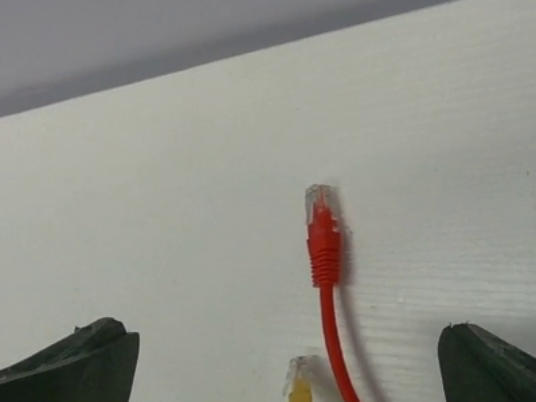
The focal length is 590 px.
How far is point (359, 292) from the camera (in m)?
0.242
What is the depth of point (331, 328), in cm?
23.5
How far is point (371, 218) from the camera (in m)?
0.242
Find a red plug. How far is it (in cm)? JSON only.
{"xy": [319, 196], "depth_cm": 24.9}
